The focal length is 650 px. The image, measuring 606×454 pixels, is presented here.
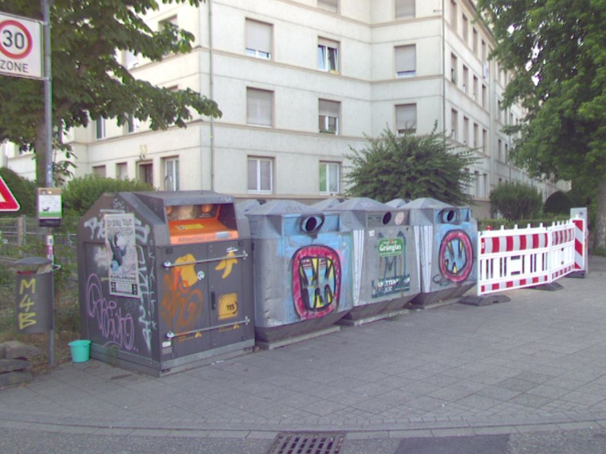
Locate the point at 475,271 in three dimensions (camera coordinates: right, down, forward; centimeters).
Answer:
(272, 68, 1004)

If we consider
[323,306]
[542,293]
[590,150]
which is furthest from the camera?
[590,150]

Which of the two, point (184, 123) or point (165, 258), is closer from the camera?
point (165, 258)

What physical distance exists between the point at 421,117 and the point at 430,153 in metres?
14.3

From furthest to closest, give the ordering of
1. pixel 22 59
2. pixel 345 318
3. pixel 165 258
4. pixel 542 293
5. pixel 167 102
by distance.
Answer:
pixel 542 293 → pixel 167 102 → pixel 345 318 → pixel 22 59 → pixel 165 258

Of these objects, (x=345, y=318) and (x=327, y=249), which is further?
(x=345, y=318)

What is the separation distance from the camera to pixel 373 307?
8624mm

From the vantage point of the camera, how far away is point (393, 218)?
934cm

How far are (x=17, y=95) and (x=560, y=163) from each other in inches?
597

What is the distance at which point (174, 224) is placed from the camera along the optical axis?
6738 millimetres

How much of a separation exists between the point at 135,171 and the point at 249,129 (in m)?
6.40

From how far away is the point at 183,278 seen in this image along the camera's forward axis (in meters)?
6.50

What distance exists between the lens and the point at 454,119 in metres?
36.4

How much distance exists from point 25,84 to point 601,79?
14.6 meters

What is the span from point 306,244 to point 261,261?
0.62m

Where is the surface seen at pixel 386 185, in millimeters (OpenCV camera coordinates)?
(2495, -1195, 19015)

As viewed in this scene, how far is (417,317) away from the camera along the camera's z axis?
8740 mm

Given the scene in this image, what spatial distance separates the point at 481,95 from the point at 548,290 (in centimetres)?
3465

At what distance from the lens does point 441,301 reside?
384 inches

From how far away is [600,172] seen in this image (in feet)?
59.8

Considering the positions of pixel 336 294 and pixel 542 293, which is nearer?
pixel 336 294

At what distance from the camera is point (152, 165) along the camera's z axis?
99.5 ft

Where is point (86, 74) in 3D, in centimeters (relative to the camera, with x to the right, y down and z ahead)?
(-276, -190, 848)
